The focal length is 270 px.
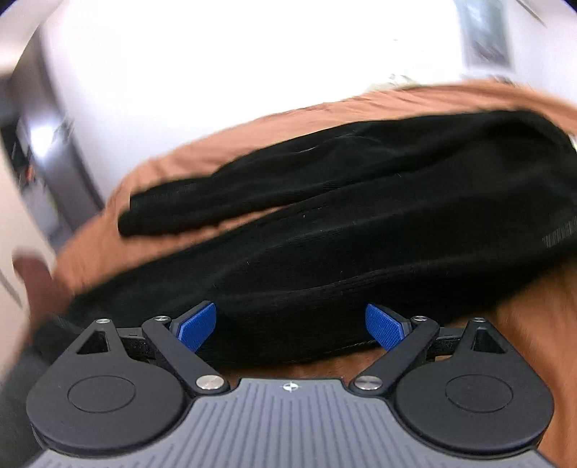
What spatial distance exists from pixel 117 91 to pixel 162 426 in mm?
2457

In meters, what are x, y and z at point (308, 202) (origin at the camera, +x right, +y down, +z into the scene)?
(0.019, -0.037, 0.279)

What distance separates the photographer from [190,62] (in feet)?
5.38

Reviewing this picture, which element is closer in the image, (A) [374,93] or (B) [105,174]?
(A) [374,93]

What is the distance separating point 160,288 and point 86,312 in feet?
0.38

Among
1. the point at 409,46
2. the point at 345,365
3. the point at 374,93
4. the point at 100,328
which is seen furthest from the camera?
the point at 409,46

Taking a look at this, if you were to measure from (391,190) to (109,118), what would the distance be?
95.01 inches

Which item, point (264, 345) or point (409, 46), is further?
point (409, 46)

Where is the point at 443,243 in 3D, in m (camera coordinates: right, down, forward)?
(0.120, 0.004, 0.185)

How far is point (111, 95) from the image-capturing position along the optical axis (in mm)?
1637

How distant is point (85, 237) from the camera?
417 mm

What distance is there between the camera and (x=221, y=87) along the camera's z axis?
1799 mm

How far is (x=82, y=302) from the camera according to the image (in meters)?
0.25

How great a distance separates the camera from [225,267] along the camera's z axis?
23.0cm

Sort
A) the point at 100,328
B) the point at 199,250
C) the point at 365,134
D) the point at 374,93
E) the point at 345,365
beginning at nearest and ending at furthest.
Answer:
the point at 100,328 → the point at 345,365 → the point at 199,250 → the point at 365,134 → the point at 374,93

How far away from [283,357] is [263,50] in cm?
214.6

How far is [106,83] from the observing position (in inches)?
61.35

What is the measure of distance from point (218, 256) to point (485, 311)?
234mm

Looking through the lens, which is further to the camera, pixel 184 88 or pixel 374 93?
pixel 184 88

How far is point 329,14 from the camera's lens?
5.006 ft

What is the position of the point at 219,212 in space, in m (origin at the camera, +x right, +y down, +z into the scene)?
(-0.086, -0.031, 0.318)

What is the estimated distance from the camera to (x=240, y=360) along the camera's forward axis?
15.8 centimetres

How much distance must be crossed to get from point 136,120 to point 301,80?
1.39m
